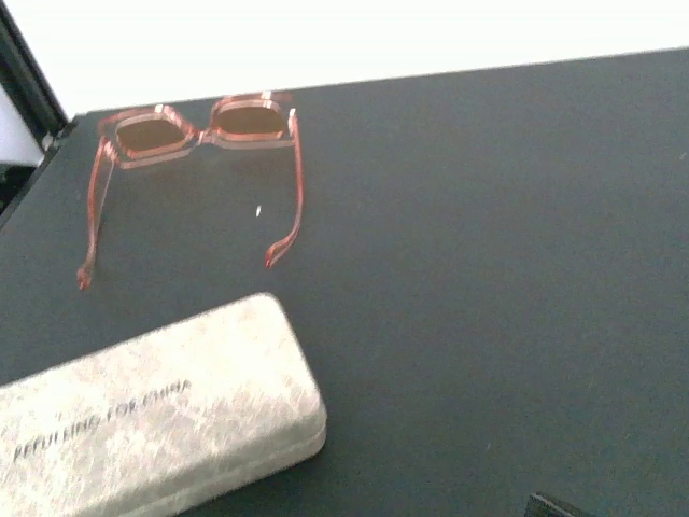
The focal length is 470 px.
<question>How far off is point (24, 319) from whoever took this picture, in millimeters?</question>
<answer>Approximately 259mm</answer>
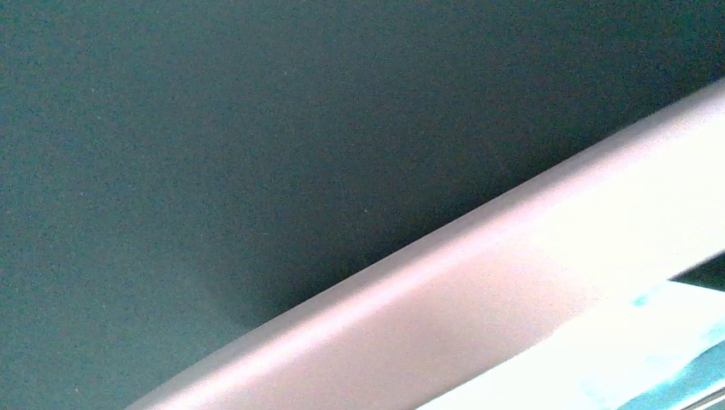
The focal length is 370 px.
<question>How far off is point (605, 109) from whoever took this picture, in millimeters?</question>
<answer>Approximately 104mm</answer>
